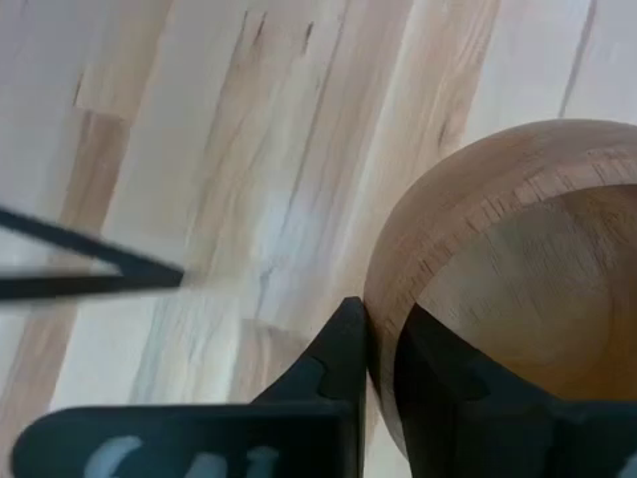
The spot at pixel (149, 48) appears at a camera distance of 25.0 centimeters.
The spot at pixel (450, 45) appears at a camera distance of 22.6 centimeters.
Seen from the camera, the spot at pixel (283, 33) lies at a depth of 23.9 centimeters.
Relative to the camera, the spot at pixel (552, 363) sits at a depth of 12.8 centimeters.
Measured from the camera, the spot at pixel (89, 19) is 25.6 centimeters away.
